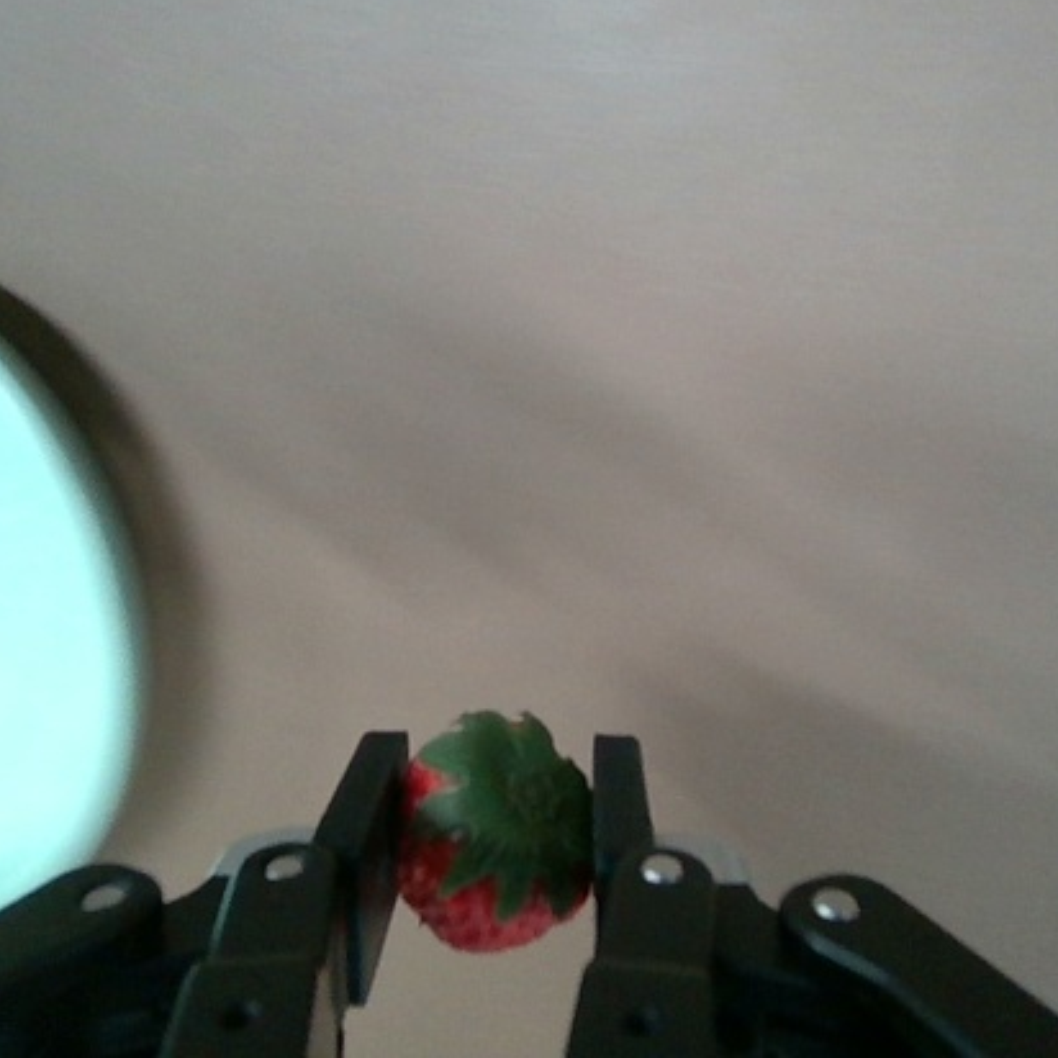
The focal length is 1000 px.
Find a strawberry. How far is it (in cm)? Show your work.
Pixel: (494, 833)
Endpoints: (492, 951), (505, 718)
Apparent size = sqrt((505 - 492)**2 + (951 - 718)**2) = 233 px
Physical size ~ 3.2 cm
Depth = focal length * physical size / apparent size = 1000 * 3.2 / 233 = 13.7 cm
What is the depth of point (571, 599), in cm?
23.0
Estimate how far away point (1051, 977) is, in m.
0.22
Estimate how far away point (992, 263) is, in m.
0.19
